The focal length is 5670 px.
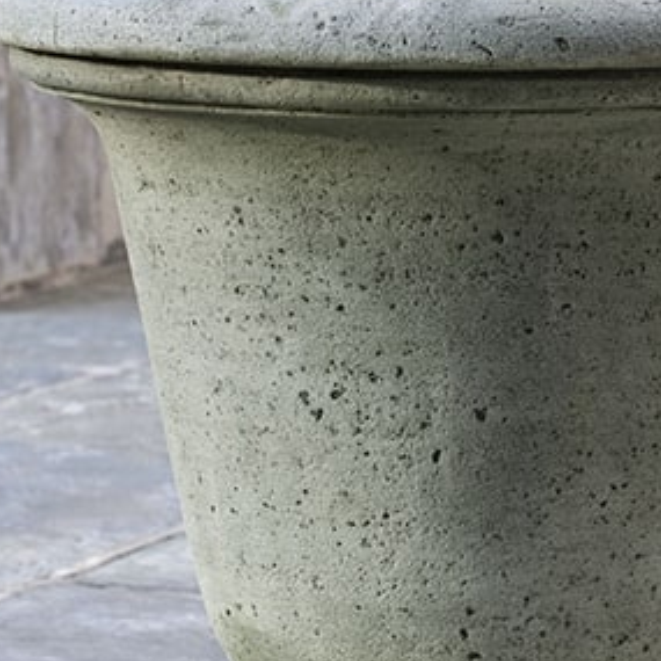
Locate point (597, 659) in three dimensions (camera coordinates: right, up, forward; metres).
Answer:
(0.30, -0.37, 6.36)

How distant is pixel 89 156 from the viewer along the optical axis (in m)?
14.1

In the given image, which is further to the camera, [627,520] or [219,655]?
[219,655]

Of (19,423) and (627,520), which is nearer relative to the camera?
(627,520)

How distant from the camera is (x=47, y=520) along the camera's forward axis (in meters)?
10.1

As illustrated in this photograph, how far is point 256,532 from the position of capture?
21.0 feet

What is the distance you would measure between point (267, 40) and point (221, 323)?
520 millimetres

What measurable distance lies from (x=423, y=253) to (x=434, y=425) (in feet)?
0.66

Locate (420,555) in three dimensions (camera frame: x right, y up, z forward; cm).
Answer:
(10, -25, 626)

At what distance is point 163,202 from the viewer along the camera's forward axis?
6367 mm

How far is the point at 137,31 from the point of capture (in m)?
6.04

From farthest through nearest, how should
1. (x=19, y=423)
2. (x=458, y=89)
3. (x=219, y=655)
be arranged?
1. (x=19, y=423)
2. (x=219, y=655)
3. (x=458, y=89)

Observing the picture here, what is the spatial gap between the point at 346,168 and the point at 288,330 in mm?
233

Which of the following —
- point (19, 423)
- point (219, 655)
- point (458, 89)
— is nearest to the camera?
point (458, 89)

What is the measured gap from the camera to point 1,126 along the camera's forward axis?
44.1 ft

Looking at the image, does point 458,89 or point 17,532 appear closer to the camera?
point 458,89

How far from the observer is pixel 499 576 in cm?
625

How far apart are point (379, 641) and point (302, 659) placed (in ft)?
0.47

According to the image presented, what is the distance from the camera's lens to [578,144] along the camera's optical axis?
6038mm

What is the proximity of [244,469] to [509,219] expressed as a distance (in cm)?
49

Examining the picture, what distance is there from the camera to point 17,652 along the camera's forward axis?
869cm

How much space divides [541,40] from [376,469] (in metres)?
0.63

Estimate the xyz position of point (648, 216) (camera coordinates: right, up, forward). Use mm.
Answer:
(345, 123, 6150)
